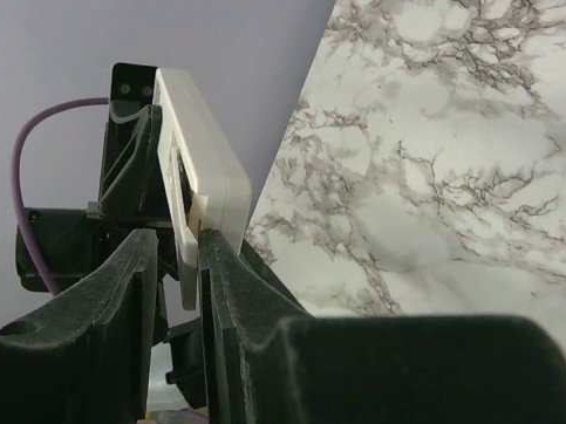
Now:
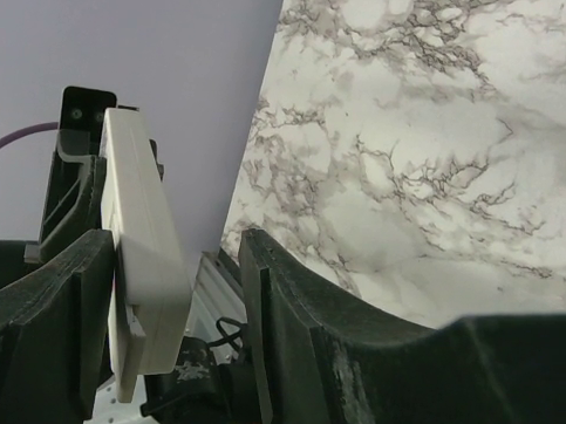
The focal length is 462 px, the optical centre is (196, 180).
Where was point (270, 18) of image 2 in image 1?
[316, 25]
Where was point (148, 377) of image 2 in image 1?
[174, 346]
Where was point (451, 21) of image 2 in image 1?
[508, 41]
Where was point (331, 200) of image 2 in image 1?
[366, 201]
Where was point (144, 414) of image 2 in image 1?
[169, 381]
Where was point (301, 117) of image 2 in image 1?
[342, 120]
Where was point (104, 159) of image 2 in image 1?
moved
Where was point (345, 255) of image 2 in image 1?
[376, 254]
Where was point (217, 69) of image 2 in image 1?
[261, 67]
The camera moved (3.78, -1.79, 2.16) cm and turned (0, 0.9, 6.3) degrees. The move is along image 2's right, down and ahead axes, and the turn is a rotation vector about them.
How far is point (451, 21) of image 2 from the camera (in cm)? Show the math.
Match in image 1: (508, 41)
Lens distortion: small
Without the rotation = (508, 41) rotated by (0, -0.9, -6.3) degrees = (481, 10)
Shift in x = 481 − 451 = 30 px
Pixels from centre = 481 − 196 = 285 px
Depth = (focal length × move right − pixels from centre × move ahead) / shift = (462 × 3.78 − 285 × 2.16) / 30 = (1746.36 − 615.6) / 30 = 1130.76 / 30 = 37.7 cm
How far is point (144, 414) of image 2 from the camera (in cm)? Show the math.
Match in image 1: (169, 381)
Lens distortion: small
Without the rotation = (169, 381) rotated by (0, -0.9, -6.3) degrees = (184, 383)
Shift in x = 184 − 144 = 40 px
Pixels from centre = 184 − 196 = -12 px
Depth = (focal length × move right − pixels from centre × move ahead) / shift = (462 × 3.78 − (-12) × 2.16) / 40 = (1746.36 − (-25.92)) / 40 = 1772.28 / 40 = 44.3 cm
